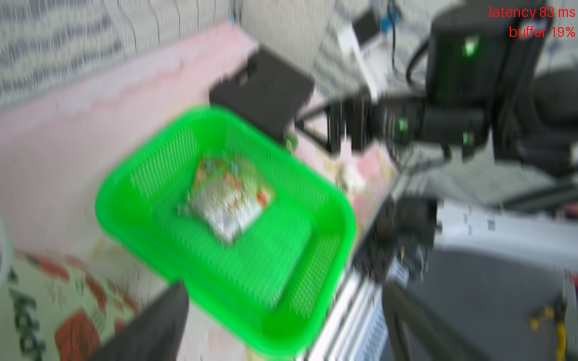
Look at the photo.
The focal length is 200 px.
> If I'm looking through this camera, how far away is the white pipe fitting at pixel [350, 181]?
The camera is 48.3 centimeters from the white pipe fitting at pixel [350, 181].
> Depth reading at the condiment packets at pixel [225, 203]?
The depth is 39.4 centimeters.
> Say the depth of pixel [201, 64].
Approximately 57.7 centimeters.
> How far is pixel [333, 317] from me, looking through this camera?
Around 38.8 centimeters.
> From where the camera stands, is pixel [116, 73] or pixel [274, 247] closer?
Pixel [274, 247] is nearer.
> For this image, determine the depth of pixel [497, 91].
Approximately 17.8 centimeters.
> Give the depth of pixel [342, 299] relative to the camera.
It's 40.3 centimeters away.
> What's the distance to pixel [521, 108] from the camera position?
It's 17.4 centimeters away.
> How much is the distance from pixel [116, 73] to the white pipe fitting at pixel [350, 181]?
About 62.1 centimeters apart.
